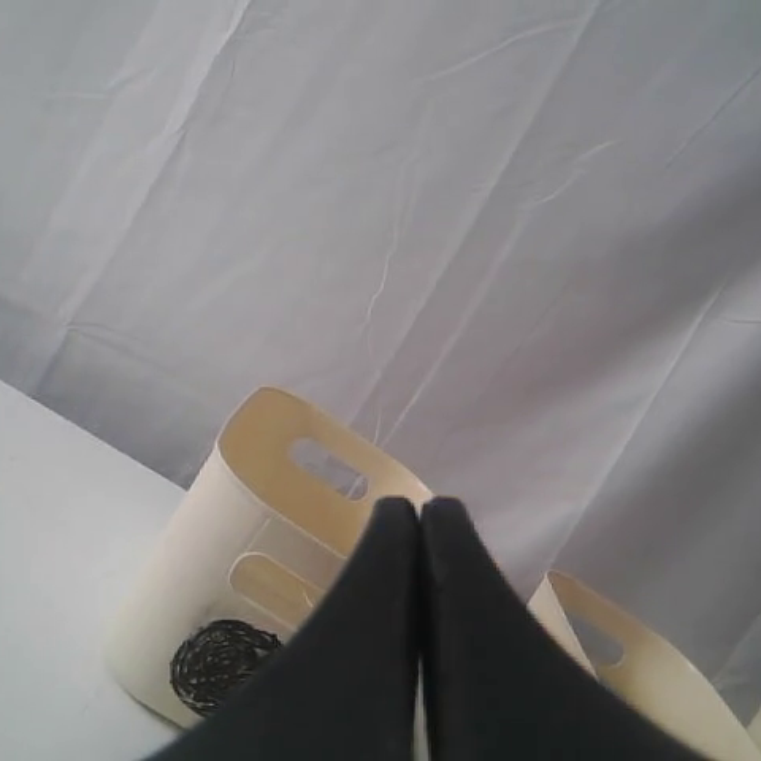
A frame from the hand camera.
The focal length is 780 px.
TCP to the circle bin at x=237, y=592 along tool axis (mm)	251
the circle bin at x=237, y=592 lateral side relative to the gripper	left
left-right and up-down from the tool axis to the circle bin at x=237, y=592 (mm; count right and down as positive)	[-95, 203]
